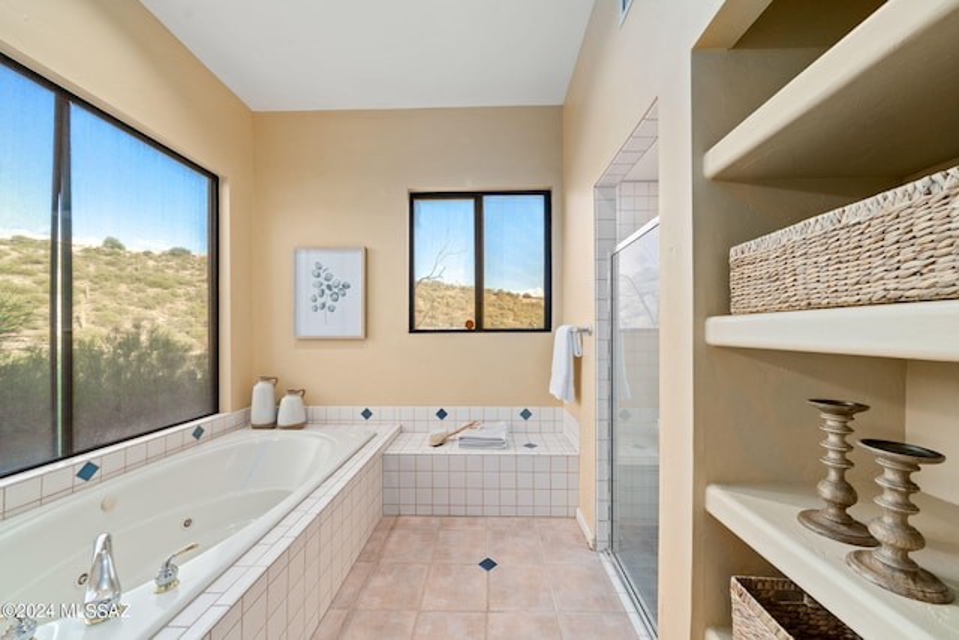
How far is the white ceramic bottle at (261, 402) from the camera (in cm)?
256.2
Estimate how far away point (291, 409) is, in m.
2.557
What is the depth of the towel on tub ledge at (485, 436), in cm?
238.9
